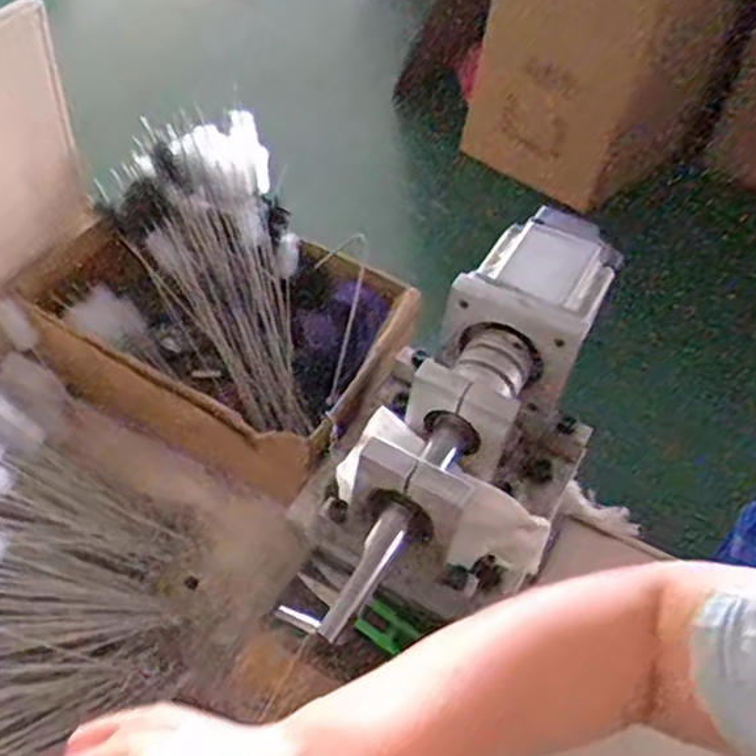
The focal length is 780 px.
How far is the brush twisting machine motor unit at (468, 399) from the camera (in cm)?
49.1
